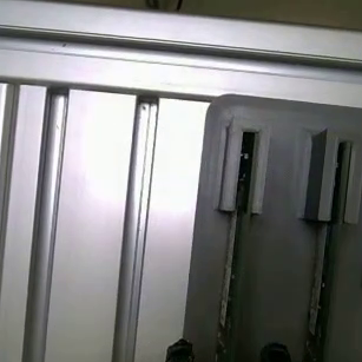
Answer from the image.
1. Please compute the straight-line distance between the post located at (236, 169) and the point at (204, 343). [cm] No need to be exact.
That's roughly 7 centimetres.
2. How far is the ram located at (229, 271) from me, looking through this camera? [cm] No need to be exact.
Its depth is about 19 centimetres.
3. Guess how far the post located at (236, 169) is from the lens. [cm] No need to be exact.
17 centimetres.
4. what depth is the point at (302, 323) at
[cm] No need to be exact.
19 centimetres.
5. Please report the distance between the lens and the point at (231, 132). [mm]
Somewhere near 174 millimetres.
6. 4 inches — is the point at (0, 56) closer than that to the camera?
no
